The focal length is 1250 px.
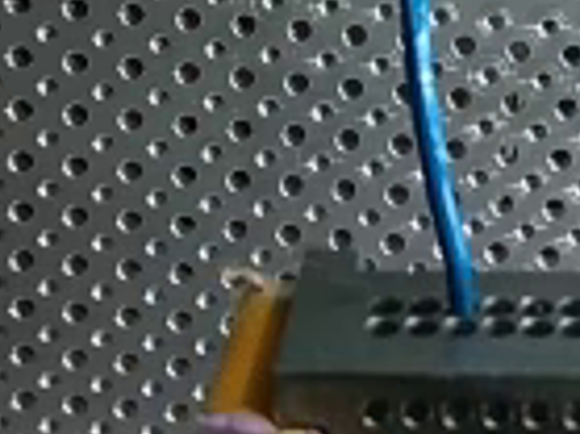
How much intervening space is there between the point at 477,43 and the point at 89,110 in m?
0.145

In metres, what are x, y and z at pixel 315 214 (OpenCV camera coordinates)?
(0.010, -0.001, 0.486)

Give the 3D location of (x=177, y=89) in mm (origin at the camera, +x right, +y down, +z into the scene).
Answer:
(-41, -47, 472)

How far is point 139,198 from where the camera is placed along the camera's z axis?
1.606 ft

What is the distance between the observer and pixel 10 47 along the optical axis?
0.475 metres

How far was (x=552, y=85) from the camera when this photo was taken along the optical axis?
45.2cm

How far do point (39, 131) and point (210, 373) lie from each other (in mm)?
116

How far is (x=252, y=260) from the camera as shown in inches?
19.43

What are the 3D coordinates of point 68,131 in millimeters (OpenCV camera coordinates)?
(-81, -32, 484)

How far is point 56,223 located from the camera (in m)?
0.498

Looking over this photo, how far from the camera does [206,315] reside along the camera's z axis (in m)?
0.504

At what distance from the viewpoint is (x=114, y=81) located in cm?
47.4

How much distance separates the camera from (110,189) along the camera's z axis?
49.4 cm

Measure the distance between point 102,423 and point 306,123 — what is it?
0.502 feet

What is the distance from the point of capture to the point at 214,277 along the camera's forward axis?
49.9 centimetres
